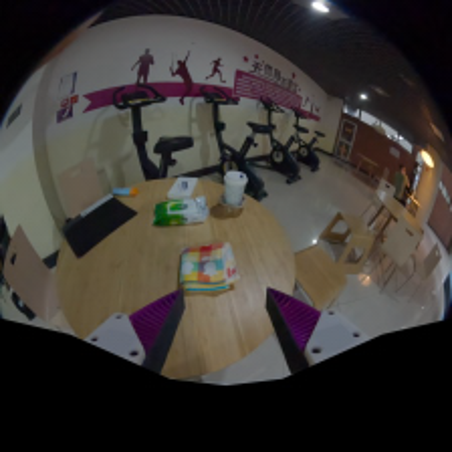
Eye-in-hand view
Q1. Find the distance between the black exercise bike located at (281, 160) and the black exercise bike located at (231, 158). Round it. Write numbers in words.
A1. one hundred forty-seven centimetres

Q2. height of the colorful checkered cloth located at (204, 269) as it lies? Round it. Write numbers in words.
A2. six centimetres

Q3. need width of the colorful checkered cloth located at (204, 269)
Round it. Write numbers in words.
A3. fourteen centimetres

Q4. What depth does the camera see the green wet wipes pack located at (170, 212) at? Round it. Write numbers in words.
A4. sixty-three centimetres

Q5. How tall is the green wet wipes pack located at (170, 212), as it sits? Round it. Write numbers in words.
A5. four centimetres

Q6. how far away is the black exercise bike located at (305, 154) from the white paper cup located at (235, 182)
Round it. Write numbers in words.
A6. four hundred twenty-four centimetres

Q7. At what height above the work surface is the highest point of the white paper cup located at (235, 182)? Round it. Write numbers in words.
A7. fifteen centimetres

